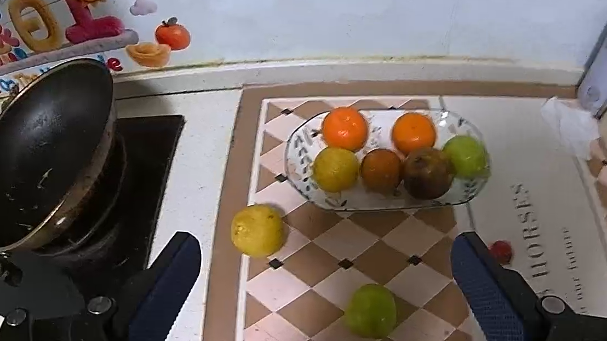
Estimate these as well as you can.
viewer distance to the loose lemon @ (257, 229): 34.6 centimeters
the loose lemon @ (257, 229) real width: 6.3 centimeters
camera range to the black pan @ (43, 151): 40.2 centimeters
